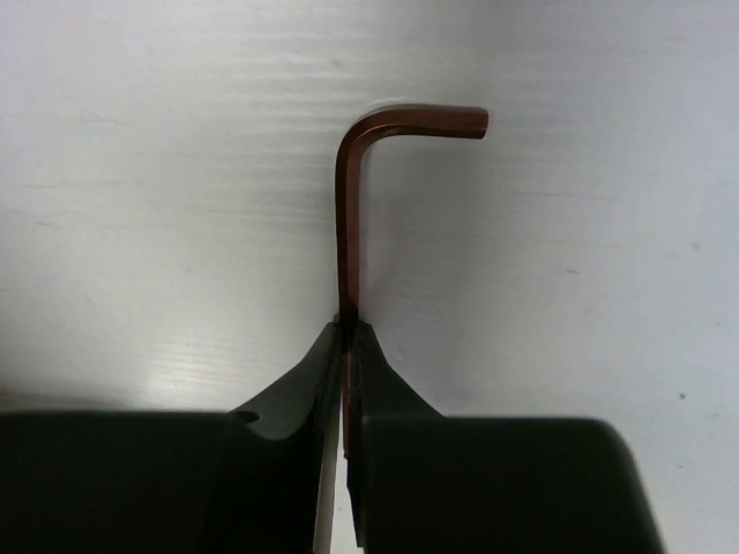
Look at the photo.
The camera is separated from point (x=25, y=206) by 13.4 centimeters.
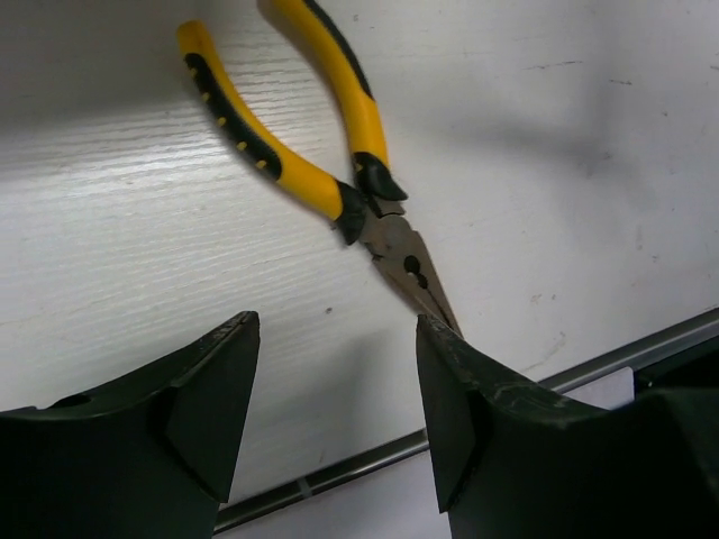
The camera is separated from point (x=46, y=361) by 15.1 centimeters.
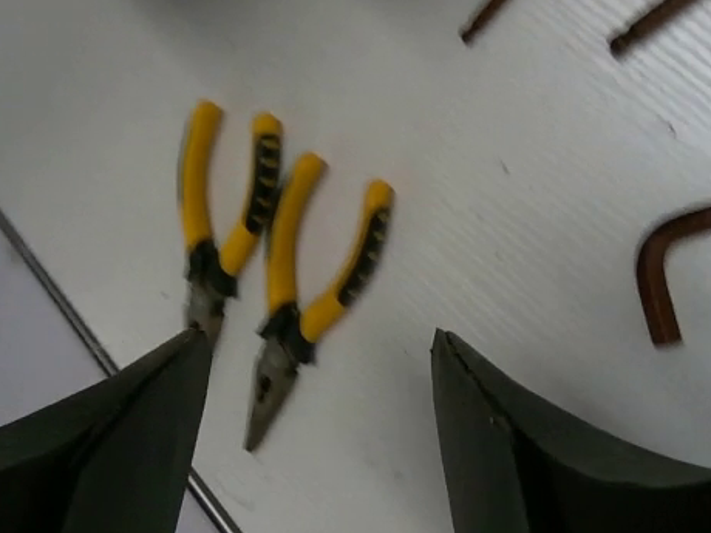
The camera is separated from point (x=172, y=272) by 35.1 centimeters.
